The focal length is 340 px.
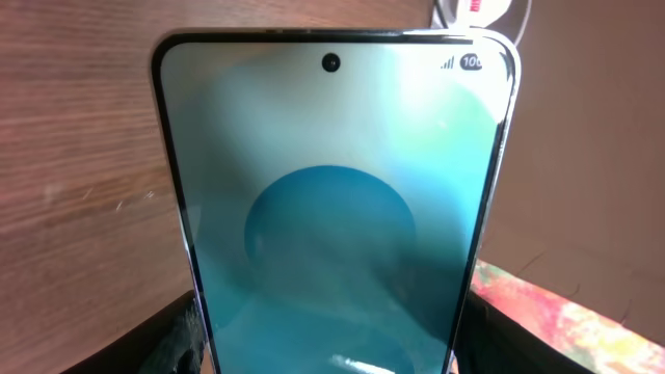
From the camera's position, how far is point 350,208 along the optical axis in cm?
7.2

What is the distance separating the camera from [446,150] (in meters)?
0.066

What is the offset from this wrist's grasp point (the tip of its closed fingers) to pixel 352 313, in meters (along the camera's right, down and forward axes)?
(0.006, -0.003, -0.012)

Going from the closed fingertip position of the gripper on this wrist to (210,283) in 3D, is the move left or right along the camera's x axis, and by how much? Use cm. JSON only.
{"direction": "left", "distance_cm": 2.8}

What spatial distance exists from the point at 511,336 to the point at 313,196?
0.161 ft

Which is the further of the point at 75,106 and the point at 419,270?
the point at 75,106

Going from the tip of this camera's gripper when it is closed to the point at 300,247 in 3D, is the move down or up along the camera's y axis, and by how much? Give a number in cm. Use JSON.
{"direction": "up", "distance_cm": 2.0}

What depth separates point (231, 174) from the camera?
0.068m

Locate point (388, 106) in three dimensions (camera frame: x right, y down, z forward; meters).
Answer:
(0.010, -0.015, 0.063)

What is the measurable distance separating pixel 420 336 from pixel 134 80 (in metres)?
0.136

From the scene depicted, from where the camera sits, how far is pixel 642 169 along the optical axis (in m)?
0.647

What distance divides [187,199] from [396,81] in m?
0.048

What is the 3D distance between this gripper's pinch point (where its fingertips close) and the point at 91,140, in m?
0.110

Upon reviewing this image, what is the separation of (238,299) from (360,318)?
30mm

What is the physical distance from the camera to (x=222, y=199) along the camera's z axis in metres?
0.071

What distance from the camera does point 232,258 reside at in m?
0.077

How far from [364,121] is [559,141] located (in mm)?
815

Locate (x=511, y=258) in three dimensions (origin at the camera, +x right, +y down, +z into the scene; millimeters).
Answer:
(444, 174, 831)

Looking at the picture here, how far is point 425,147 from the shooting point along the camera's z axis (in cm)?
6.6

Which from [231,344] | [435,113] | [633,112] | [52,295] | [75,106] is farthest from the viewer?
[633,112]

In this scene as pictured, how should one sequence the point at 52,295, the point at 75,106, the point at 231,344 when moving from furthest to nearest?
the point at 52,295, the point at 75,106, the point at 231,344

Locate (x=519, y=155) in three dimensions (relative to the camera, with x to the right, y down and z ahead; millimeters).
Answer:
(425, -75, 765)

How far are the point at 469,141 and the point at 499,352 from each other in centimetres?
4.3

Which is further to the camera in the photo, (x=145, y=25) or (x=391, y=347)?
(x=145, y=25)

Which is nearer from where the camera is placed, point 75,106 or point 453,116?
point 453,116

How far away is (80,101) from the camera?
0.119 metres

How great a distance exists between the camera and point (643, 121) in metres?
0.633
